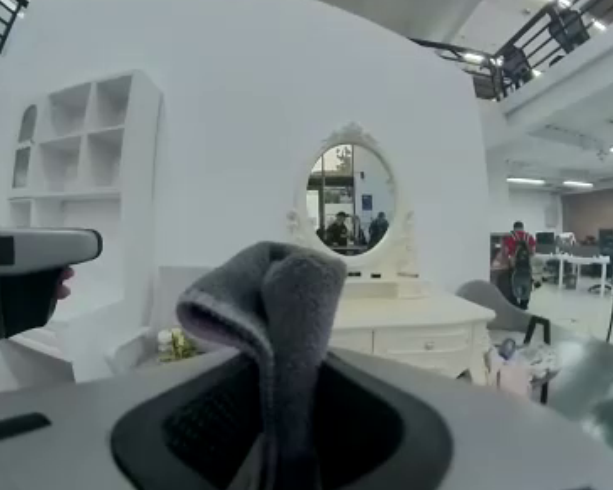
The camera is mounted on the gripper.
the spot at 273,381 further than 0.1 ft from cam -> Yes
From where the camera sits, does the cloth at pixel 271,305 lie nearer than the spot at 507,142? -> Yes
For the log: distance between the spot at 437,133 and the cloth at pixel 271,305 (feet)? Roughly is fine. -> 5 ft
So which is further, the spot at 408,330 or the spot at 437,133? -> The spot at 437,133
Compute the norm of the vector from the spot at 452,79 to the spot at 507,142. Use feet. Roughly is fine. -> 9 ft
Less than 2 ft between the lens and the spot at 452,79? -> No
